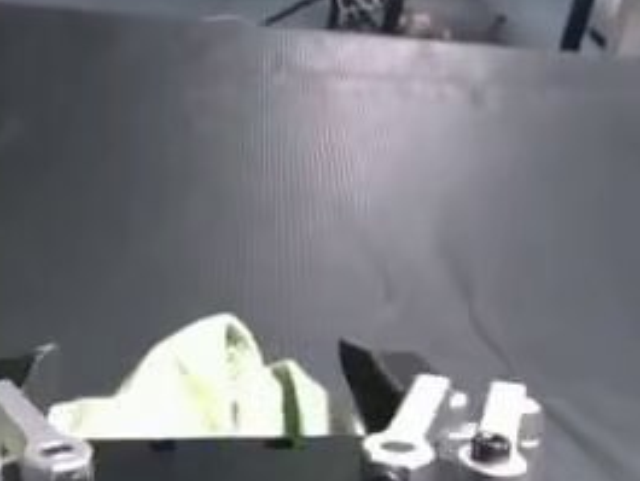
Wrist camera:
In the comparison between the surface at <426, 296> and the surface at <539, 20>, the closer to the camera is the surface at <426, 296>.
In this image, the depth of the surface at <165, 90> is roughly 40.3 centimetres.
The surface at <85, 22> sits deeper in the scene than the surface at <332, 199>, by 12.3 centimetres.
The distance from the camera to the surface at <549, 443> is 25.3 centimetres.
The distance of the surface at <165, 90> from the surface at <85, 22> is about 10.4 centimetres.
